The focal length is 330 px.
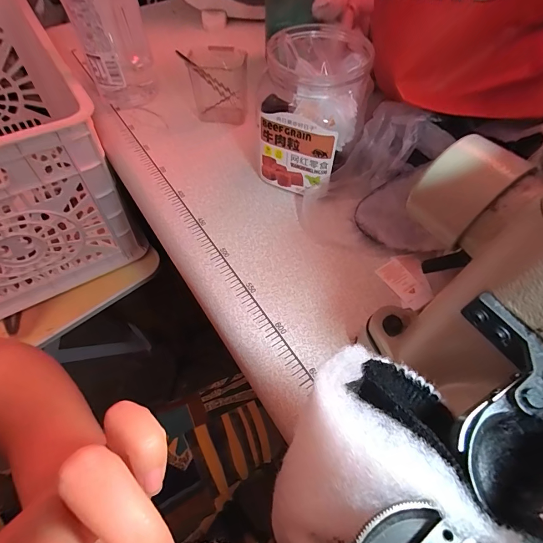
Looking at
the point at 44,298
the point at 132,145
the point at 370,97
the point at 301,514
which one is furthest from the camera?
the point at 44,298

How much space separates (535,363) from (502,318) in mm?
19

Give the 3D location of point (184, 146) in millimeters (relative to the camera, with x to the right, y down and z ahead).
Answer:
(-117, -166, 441)

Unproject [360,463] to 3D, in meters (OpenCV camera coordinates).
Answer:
(0.031, 0.066, 0.114)

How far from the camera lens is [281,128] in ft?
1.06

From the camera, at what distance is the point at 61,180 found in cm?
42.0

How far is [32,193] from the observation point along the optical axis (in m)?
0.41

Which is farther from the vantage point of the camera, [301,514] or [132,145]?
[132,145]

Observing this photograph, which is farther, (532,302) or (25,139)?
(25,139)

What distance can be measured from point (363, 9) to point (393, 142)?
0.27 metres

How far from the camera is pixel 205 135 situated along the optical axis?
1.480 feet

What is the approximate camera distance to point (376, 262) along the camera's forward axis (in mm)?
336

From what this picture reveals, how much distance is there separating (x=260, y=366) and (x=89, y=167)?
34.9 cm

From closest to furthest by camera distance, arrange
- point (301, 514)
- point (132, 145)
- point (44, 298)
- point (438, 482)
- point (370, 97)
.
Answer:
point (438, 482), point (301, 514), point (370, 97), point (132, 145), point (44, 298)

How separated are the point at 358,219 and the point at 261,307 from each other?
0.447 ft

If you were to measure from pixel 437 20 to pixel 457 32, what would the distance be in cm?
1.8

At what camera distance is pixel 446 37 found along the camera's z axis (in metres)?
0.26

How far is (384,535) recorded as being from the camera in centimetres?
10.8

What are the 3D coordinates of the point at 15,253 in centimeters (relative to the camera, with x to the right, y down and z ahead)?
(-36.7, -2.5, 46.6)

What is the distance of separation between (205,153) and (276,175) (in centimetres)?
12.1

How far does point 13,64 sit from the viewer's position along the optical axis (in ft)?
2.15

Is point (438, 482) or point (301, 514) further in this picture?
point (301, 514)

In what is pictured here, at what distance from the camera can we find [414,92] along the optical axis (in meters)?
0.30
